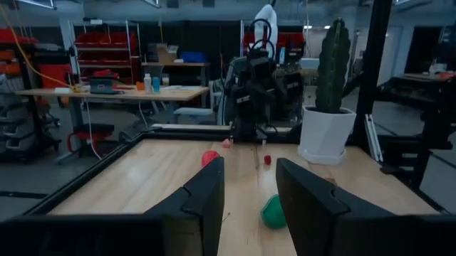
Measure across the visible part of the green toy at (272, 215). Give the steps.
Actual size ≈ 4.6 cm
Opposite edges: (268, 200), (276, 228)
Size in the image = √((276 − 268)² + (228 − 200)²) = 29 px
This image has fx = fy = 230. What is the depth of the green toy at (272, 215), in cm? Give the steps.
Depth = focal length × actual size / size in the image = 230 × 4.6 / 29 = 36.5 cm
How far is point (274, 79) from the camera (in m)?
0.60
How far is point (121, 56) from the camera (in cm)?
495.1
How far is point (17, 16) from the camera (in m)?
3.57
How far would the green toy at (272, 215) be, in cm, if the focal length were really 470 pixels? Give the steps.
Depth = focal length × actual size / size in the image = 470 × 4.6 / 29 = 74.6 cm
